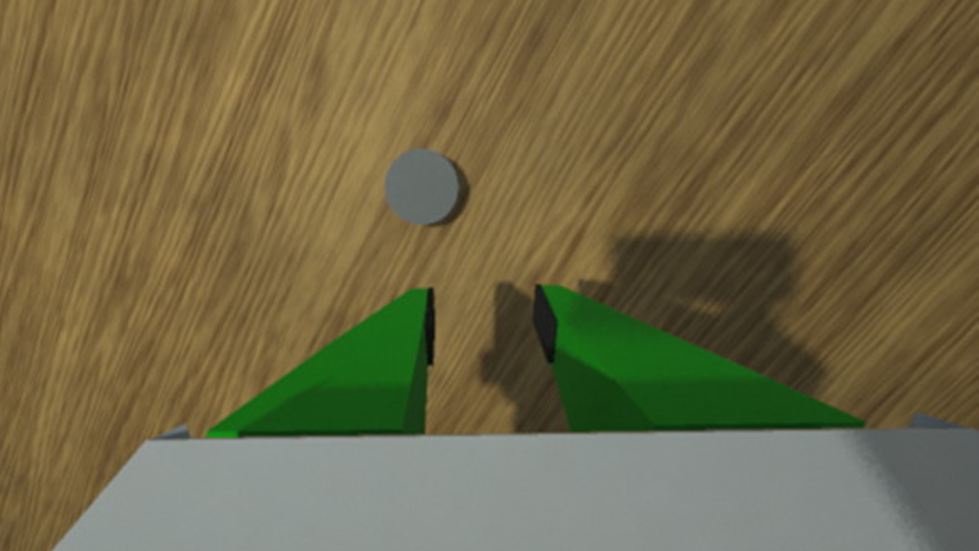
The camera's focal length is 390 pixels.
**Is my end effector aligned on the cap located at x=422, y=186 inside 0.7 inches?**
no

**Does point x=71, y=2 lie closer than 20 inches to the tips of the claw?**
yes

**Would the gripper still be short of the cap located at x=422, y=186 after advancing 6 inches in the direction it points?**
no

